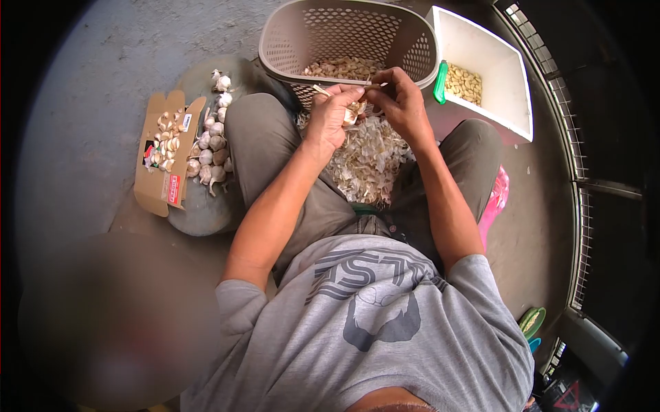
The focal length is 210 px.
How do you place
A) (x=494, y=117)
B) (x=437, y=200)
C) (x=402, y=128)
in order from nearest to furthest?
(x=402, y=128) → (x=437, y=200) → (x=494, y=117)

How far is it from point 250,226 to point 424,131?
1.028 ft

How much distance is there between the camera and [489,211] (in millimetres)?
574

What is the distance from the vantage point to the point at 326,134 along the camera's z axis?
307mm

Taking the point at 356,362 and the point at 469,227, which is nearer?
the point at 356,362

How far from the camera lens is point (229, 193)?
532mm

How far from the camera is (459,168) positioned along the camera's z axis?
35.7 centimetres

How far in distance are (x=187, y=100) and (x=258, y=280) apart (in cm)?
60.0

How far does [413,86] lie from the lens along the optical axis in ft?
0.854

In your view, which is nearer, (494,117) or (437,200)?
(437,200)

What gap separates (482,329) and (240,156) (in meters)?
0.443

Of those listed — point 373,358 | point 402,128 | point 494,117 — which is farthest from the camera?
point 494,117

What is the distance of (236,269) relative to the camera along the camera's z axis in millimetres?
302

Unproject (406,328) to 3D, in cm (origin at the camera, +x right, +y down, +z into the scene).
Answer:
(7.7, 12.6, 20.3)

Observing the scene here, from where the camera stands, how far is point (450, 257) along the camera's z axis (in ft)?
1.102

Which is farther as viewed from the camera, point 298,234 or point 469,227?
point 298,234

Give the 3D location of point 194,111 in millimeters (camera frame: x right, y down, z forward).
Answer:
(-382, -280, 414)

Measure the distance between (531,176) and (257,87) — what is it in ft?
4.664

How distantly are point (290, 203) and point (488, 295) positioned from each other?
0.335 meters

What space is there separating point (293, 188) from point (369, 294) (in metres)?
0.195

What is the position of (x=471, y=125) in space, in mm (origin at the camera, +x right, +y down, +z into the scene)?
(276, -187, 343)

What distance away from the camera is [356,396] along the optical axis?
13.1cm

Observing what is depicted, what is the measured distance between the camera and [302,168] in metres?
0.321
